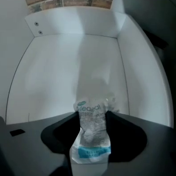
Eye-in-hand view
| the open white drawer at (61, 72) z distance from camera | 5 inches. |
| distance camera to the spot at pixel (124, 59) | 6 inches. |
| the spot at pixel (100, 47) distance from viewpoint | 6 inches. |
| distance from camera to the spot at pixel (124, 46) | 5 inches. |
| d(the spot at pixel (124, 59), the open white drawer at (61, 72)) | 6 inches. |
| the spot at pixel (89, 37)/the spot at pixel (49, 110) farther from lens | The spot at pixel (89, 37). |
| Euclidean the spot at pixel (124, 46)–the spot at pixel (89, 37) | 4 inches. |
